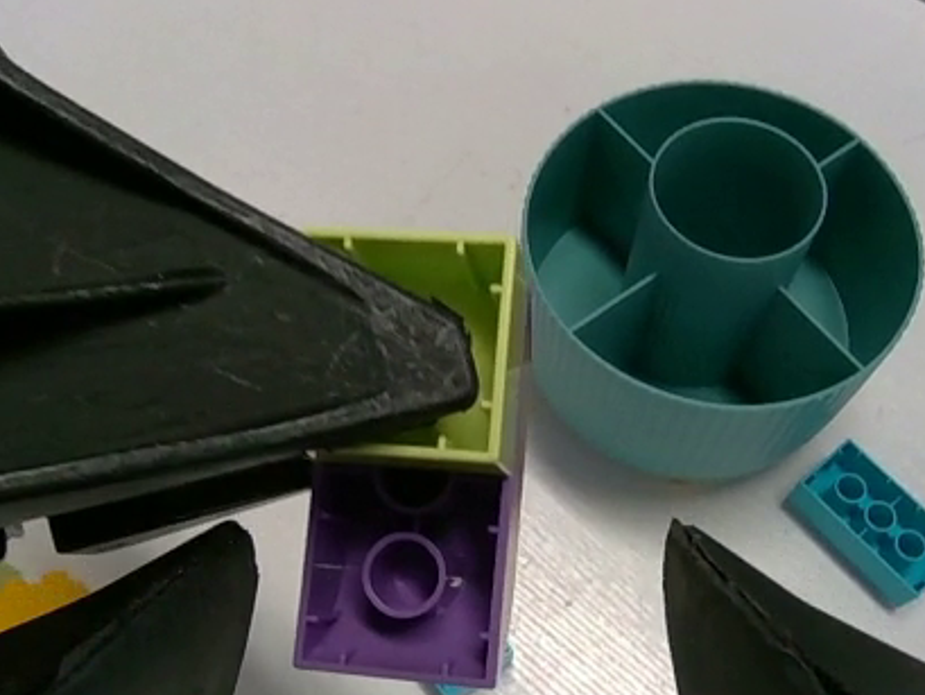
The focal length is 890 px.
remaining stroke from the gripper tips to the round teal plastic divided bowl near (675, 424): 12.7 centimetres.
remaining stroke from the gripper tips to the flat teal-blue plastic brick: 13.1 centimetres.
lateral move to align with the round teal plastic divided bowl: Right 7.1 centimetres.
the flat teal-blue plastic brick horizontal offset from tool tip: Right 16.5 centimetres.
